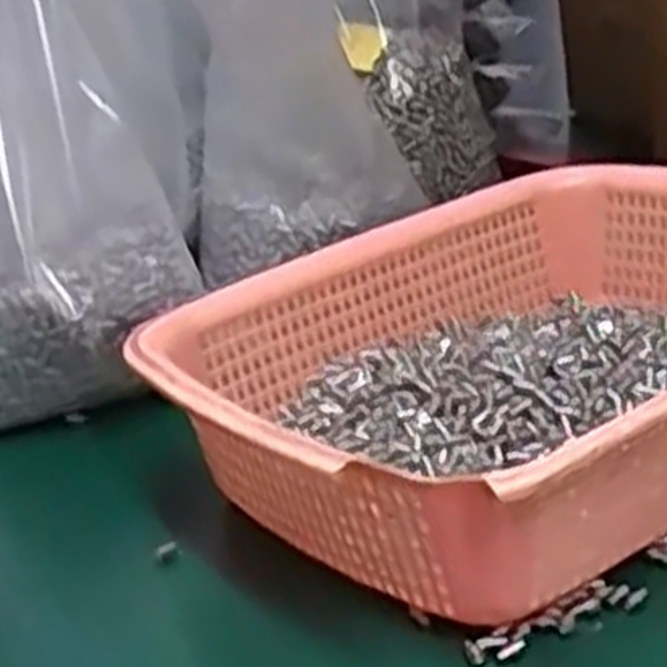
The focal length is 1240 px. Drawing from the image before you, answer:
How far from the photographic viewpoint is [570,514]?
1.289 feet

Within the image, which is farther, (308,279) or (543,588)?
(308,279)

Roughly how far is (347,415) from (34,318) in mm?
153

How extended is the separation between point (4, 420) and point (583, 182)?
0.307 metres

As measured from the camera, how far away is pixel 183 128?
0.675m

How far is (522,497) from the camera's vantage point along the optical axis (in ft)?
1.181

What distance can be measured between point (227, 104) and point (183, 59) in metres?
0.033

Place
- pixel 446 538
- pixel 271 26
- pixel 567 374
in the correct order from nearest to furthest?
pixel 446 538
pixel 567 374
pixel 271 26

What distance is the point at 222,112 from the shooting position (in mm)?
673

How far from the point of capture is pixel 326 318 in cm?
55.5

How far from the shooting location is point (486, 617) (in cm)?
40.1

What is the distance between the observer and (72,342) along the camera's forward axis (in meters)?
0.567

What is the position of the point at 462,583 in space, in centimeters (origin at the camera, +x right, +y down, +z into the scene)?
(4.1, 8.0, 39.1)

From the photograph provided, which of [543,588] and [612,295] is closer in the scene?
[543,588]

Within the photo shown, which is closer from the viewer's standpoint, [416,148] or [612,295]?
[612,295]

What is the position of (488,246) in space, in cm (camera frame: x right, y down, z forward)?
(7.7, -4.3, 61.2)

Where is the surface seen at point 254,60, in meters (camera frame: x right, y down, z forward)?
(-0.042, -0.148, 0.680)

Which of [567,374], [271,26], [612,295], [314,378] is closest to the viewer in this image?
[567,374]

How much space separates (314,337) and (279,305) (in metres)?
0.026

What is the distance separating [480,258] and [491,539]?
0.255m

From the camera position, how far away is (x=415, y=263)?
586 mm

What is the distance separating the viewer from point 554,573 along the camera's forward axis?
0.403 metres

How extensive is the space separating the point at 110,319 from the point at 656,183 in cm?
26.8
